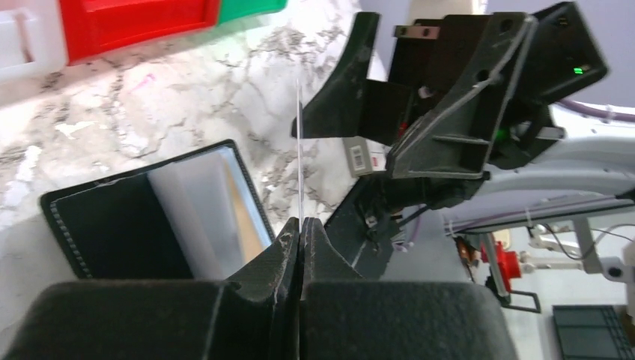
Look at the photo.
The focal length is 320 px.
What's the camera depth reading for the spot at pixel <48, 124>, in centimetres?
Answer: 17.1 centimeters.
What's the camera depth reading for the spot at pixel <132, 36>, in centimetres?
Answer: 18.6 centimeters.
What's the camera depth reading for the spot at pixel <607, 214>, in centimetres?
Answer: 66.2 centimeters.
